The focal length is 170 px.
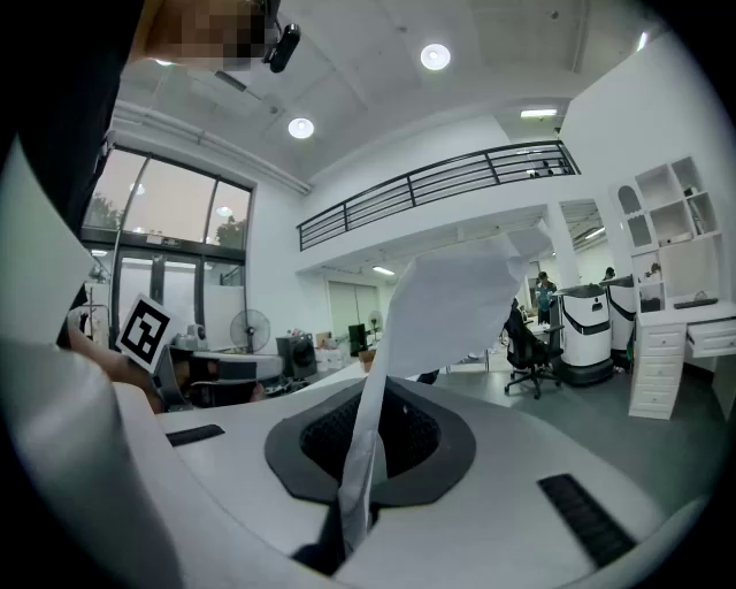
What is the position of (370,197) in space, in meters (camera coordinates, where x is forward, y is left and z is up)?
(3.435, 0.130, 2.056)

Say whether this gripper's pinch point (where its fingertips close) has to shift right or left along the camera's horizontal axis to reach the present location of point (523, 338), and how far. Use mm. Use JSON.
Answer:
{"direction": "right", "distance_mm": 1521}

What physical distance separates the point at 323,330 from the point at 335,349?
1.135 m

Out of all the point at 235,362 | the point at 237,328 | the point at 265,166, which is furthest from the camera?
the point at 265,166

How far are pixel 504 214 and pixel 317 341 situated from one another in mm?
4978

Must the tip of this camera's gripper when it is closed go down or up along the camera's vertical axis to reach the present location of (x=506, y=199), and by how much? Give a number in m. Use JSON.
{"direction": "up", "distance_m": 1.491}

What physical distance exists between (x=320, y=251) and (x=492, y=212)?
3.496 metres

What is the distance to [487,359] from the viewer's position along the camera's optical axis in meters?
2.395

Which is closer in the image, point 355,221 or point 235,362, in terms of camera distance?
point 235,362

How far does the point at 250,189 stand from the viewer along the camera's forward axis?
345.3 cm

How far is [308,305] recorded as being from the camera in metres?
4.491

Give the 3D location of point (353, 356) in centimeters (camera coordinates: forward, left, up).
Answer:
(547.1, 76.2, -204.7)

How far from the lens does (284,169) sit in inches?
148.49

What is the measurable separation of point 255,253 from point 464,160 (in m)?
4.604

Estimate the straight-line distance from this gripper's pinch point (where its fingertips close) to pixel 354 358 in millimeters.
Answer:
5580

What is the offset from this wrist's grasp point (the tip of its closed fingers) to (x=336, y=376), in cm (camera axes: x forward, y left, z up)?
(102.0, 27.6, -52.7)

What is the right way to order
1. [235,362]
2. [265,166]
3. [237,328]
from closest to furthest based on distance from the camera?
[235,362]
[237,328]
[265,166]

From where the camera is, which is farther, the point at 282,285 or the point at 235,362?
the point at 282,285

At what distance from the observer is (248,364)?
0.522 feet

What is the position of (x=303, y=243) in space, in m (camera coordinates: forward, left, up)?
(4.350, 1.977, 1.345)

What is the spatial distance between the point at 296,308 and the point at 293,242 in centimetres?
177.4

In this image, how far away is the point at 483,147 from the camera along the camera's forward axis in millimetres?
2370

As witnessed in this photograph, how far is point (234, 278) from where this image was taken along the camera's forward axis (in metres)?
3.058

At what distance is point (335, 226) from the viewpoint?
3.853 meters

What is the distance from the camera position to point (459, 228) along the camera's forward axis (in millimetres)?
3053

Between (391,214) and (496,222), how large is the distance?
83.55 inches

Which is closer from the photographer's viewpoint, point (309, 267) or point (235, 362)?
point (235, 362)
